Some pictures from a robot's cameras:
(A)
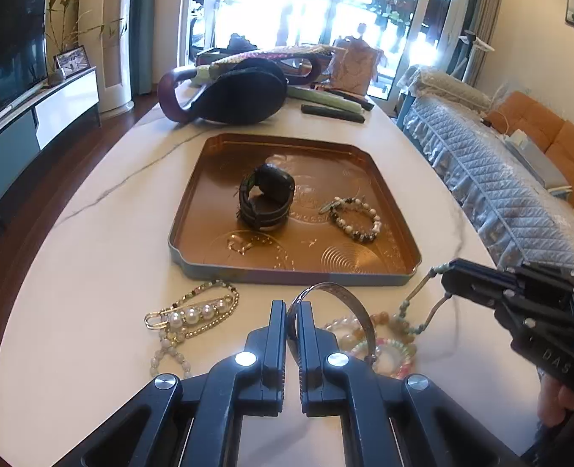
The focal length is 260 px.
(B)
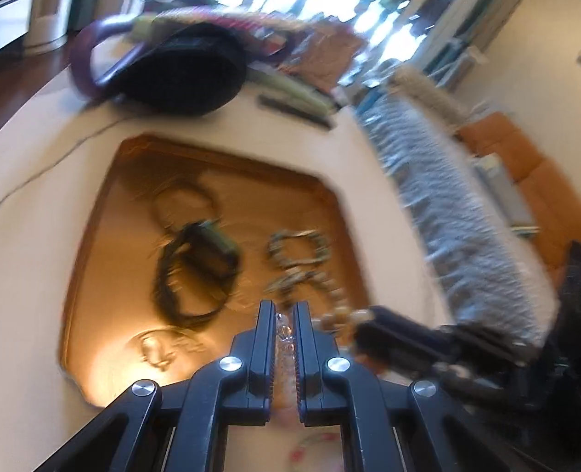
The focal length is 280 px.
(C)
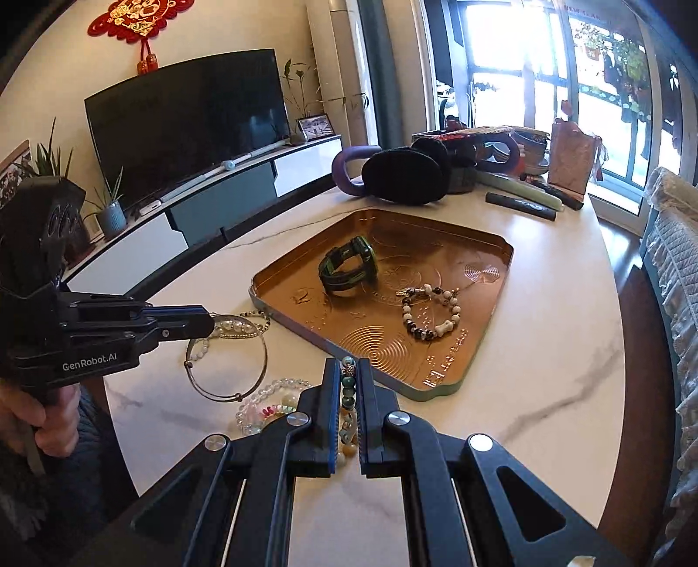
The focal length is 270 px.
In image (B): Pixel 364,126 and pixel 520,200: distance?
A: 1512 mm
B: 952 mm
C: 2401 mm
B
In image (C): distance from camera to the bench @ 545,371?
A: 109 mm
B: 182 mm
B
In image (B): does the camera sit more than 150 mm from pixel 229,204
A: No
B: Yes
B
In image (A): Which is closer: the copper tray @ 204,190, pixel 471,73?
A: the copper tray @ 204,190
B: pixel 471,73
A
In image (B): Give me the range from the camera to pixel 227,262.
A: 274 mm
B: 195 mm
B
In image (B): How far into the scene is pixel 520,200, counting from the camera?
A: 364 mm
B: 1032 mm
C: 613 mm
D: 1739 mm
B
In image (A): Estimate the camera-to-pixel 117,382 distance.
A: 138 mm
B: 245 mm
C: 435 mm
A
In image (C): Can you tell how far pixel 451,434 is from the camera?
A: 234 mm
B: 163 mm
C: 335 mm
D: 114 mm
B
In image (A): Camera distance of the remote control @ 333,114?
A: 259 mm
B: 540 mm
B
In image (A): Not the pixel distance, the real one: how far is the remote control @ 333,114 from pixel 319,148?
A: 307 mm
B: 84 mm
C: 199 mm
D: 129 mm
C
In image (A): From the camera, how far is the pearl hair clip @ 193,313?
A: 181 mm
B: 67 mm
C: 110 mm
A
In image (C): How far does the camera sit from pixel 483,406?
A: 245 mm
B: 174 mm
B
